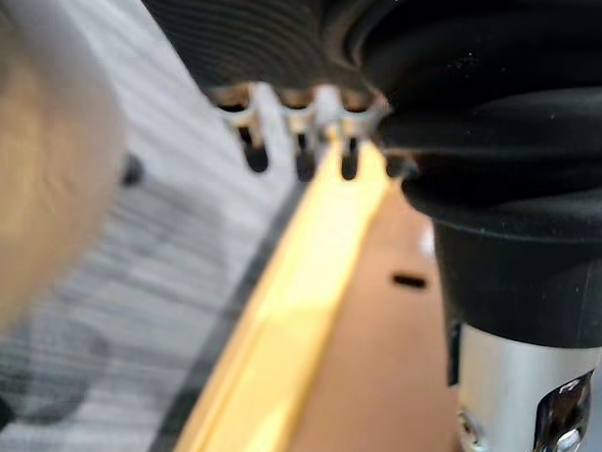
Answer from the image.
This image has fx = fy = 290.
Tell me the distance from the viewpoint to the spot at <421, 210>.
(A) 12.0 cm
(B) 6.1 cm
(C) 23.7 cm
(B) 6.1 cm
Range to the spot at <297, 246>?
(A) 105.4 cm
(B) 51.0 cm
(B) 51.0 cm
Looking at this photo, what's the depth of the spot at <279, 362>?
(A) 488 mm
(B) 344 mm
(A) 488 mm
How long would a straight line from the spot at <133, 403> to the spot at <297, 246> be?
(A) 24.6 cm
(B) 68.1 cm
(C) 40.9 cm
(C) 40.9 cm
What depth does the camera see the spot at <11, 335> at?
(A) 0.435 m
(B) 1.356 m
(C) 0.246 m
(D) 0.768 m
(A) 0.435 m
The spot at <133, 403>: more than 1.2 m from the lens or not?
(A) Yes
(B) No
(B) No
